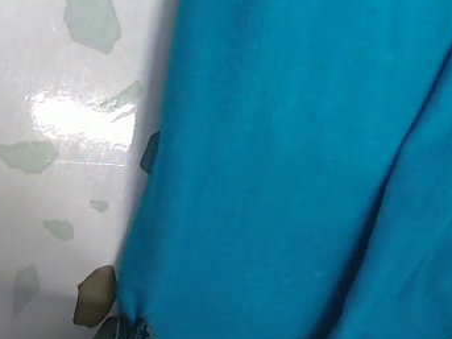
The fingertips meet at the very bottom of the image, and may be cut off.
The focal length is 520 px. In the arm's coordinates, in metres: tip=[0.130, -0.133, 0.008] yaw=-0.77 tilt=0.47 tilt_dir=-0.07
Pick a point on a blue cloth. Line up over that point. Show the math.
Blue cloth: at (353, 206)
Where the gripper would land: (126, 325)
Offset right in the picture ~ 0.074 m
Offset up in the picture ~ 0.026 m
Picture right, in the arm's axes = (cos(yaw), sin(yaw)) = (cos(-0.77), sin(-0.77)) = (0.718, -0.696)
Picture up, in the arm's axes = (-sin(yaw), cos(yaw)) = (0.696, 0.718)
Move = offset right * picture right + offset up * picture up = 0.074 * (0.718, -0.696) + 0.026 * (0.696, 0.718) = (0.071, -0.033) m
New position = tip + move = (0.130, -0.133) + (0.071, -0.033) = (0.201, -0.166) m
Distance to move = sqrt(0.071**2 + (-0.033)**2) = 0.078 m
Lined up to begin with (within 0.02 m)? 0.078 >= 0.02, so no
